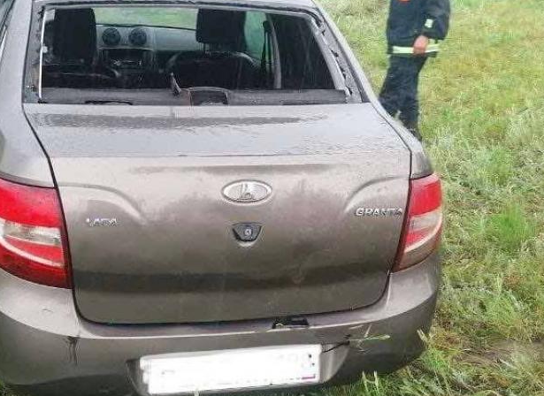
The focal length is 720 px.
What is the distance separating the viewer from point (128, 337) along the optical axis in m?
1.98

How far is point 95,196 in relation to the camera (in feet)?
6.05

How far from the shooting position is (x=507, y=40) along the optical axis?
29.1ft

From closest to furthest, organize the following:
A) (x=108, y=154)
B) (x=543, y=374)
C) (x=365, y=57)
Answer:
(x=108, y=154) → (x=543, y=374) → (x=365, y=57)

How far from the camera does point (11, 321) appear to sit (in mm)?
1932

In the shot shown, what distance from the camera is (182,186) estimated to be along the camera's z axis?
6.25 ft

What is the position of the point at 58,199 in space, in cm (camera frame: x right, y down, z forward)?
(-56, 0, 183)

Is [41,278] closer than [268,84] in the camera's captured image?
Yes

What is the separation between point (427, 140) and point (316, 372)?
11.5 feet

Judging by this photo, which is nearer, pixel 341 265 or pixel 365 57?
pixel 341 265

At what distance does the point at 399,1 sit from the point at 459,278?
2.46 m

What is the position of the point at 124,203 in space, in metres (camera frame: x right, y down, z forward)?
(-0.39, 0.02, 1.86)

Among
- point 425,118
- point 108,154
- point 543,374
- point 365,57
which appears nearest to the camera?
point 108,154

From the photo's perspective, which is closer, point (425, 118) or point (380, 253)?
point (380, 253)

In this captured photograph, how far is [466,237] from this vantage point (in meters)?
3.95

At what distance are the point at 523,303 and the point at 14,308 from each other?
2.35 metres

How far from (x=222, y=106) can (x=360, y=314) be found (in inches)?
30.9

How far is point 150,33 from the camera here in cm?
423

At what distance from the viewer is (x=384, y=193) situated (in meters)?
2.13

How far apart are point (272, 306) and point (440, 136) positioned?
11.7ft

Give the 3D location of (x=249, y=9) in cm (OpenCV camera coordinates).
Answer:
(-9, -74, 275)

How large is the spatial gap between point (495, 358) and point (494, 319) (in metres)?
0.22

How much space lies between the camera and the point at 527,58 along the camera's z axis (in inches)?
312
